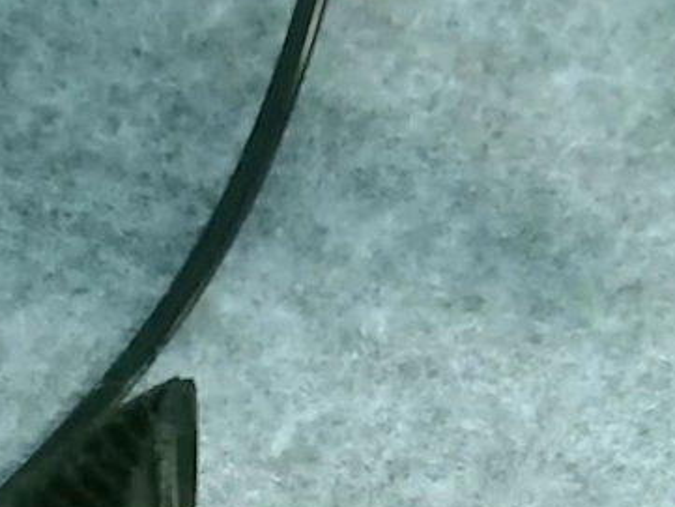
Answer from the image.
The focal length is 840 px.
how far away is point (x=186, y=143) from point (x=619, y=279)
Use metres.

0.072 m or so.

Calculate the distance from point (x=217, y=253) to point (x=174, y=103). Use metres.

Somewhere around 0.023 m.

What's the camera depth reading for point (x=109, y=40), in metres?

I'd say 0.119 m.

Tell me the distance from the camera to point (x=619, y=279). Use metres.

Depth: 0.139 m.

From the camera, how far is point (x=217, y=253), in metres?

Around 0.126 m.

I want to know how far point (x=174, y=103) is from the camera. Use metres.

Roughly 0.123 m from the viewpoint.

Range to point (x=186, y=143), in metres?

Roughly 0.124 m from the viewpoint.

What's the depth to point (x=60, y=120), in metres?

Roughly 0.121 m from the viewpoint.

